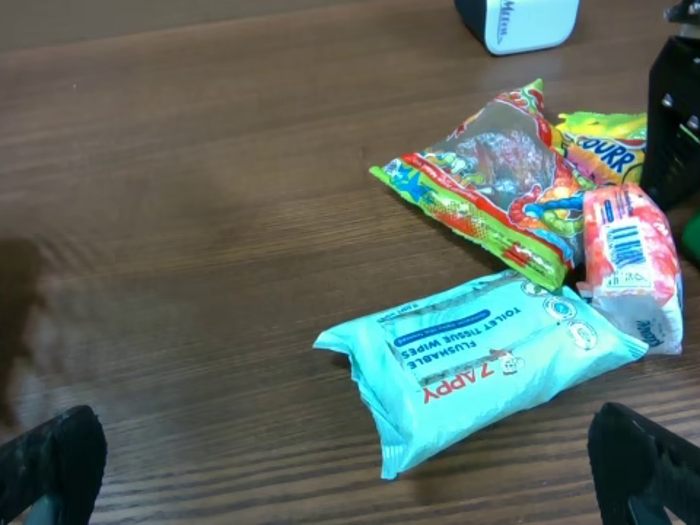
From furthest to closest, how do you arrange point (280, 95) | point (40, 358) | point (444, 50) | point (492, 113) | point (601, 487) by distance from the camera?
1. point (444, 50)
2. point (280, 95)
3. point (492, 113)
4. point (40, 358)
5. point (601, 487)

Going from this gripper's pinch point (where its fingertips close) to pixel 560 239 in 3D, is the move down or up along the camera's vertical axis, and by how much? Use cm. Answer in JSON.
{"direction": "up", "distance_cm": 4.6}

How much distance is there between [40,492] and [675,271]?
0.818 ft

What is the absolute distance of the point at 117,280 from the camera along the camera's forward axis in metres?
0.30

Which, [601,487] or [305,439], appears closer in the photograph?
[601,487]

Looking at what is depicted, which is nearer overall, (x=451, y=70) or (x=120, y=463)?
(x=120, y=463)

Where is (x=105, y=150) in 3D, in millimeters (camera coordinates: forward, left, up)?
(391, 203, 93)

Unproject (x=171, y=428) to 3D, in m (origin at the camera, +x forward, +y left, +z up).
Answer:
(0.231, 0.088, -0.081)

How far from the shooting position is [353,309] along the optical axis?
0.880 ft

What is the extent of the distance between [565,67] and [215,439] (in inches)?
16.43

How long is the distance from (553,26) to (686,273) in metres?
0.28

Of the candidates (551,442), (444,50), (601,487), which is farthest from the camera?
(444,50)

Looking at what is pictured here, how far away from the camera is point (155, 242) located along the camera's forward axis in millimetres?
316

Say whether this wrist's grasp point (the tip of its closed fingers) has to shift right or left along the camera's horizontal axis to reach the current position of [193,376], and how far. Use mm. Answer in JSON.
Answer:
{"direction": "left", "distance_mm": 81}

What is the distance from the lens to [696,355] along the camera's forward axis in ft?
0.77

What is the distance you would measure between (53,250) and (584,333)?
32.7 centimetres

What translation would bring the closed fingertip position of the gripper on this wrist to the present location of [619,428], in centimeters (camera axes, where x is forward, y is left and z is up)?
(-1.1, -4.9, 0.4)

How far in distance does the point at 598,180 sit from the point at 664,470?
0.800 feet

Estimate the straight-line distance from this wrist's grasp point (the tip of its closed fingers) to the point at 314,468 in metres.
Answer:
0.13

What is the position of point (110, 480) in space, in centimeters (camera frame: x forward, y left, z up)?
(21.6, 11.1, -10.1)

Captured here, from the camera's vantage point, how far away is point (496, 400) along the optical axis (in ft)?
0.64

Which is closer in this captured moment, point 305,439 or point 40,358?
point 305,439

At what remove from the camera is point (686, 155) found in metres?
0.23

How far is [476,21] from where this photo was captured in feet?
1.50

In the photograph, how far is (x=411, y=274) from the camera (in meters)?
0.28

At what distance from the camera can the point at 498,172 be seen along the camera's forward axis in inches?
11.35

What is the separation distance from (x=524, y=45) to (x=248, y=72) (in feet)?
0.86
